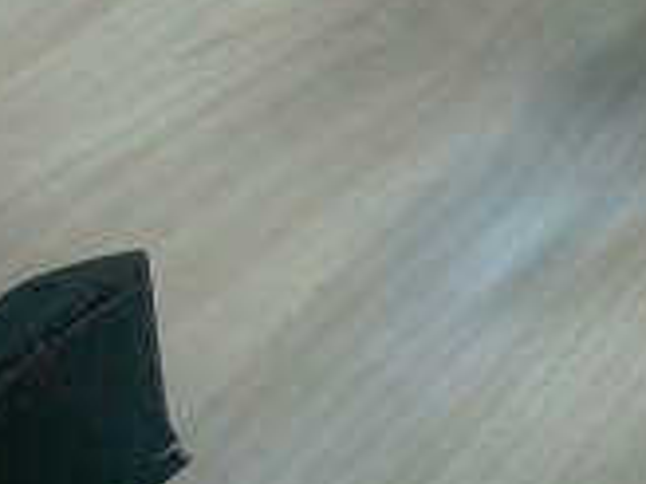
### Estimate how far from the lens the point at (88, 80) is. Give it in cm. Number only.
29.0

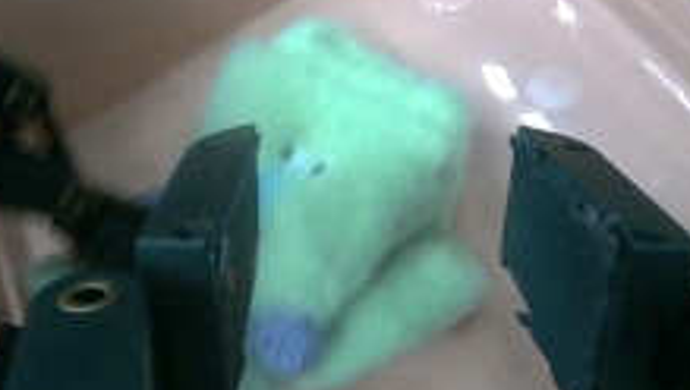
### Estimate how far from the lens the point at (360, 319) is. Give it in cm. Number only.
16.1

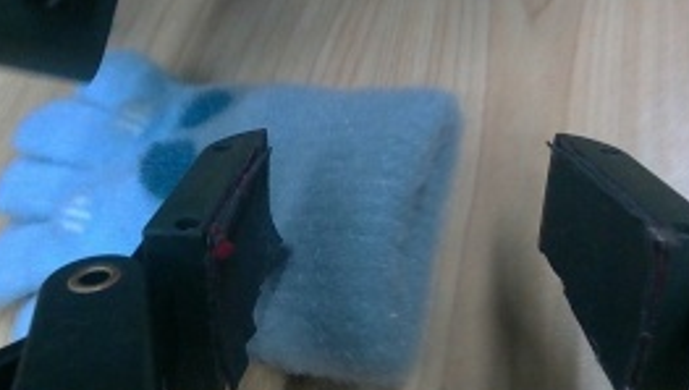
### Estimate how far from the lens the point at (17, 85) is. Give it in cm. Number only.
20.7

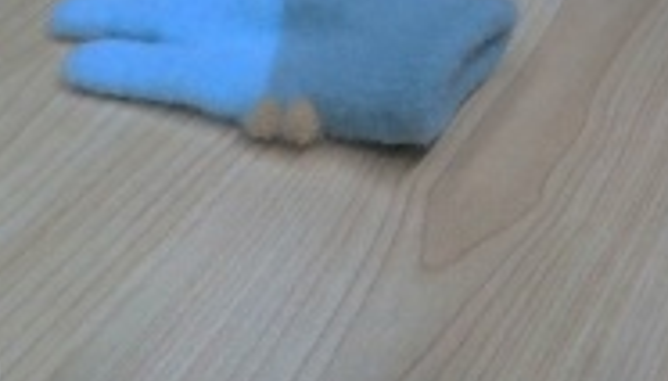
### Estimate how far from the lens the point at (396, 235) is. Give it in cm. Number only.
17.0

